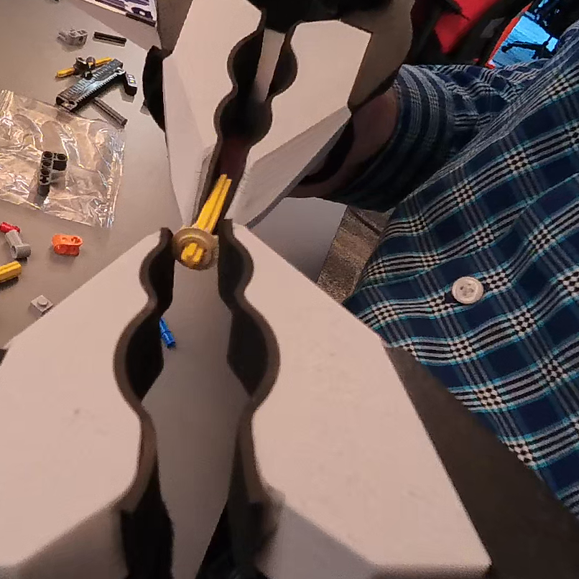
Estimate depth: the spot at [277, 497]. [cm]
around 7.1 centimeters
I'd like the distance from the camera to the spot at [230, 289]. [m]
around 0.124 meters
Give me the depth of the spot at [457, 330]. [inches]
around 9.4 inches
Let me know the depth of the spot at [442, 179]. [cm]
around 29.0 centimeters
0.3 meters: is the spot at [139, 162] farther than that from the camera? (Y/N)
Y
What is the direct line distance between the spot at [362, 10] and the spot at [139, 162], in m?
around 0.226 meters
